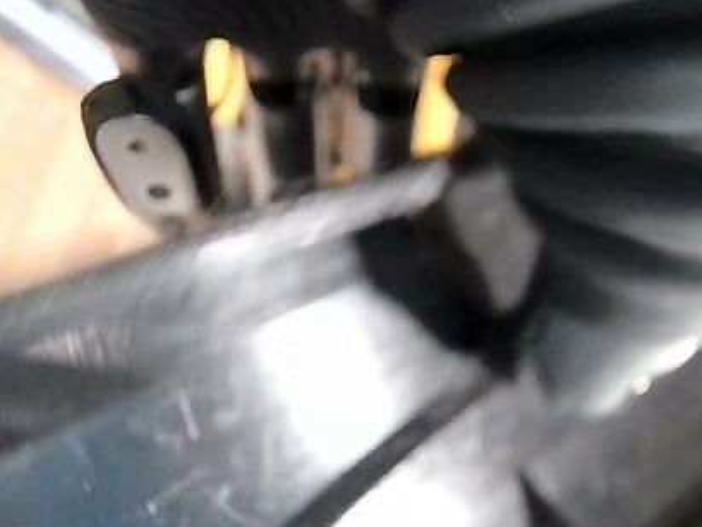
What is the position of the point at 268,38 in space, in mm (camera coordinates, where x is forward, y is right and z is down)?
(89, -14, -37)

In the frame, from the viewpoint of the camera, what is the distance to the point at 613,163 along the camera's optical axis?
70 mm

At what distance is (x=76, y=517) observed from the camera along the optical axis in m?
0.093

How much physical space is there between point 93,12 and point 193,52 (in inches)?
0.67

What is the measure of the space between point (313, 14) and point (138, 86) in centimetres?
3.9

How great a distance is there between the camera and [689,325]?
81 mm

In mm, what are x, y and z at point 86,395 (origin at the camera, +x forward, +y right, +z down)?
(89, -47, 24)

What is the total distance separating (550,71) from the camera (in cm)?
6.2

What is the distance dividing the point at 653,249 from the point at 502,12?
38 mm

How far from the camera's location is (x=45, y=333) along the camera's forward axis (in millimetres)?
84

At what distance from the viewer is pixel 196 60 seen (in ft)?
0.319

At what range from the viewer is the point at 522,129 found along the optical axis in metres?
0.073

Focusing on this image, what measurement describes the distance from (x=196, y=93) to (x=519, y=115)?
6.3 centimetres

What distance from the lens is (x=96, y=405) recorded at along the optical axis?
0.091 m

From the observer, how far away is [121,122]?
4.15 inches

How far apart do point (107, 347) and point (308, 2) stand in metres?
0.066

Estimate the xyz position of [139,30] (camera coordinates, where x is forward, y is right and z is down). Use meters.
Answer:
(0.091, -0.036, -0.039)

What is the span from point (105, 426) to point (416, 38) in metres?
0.083
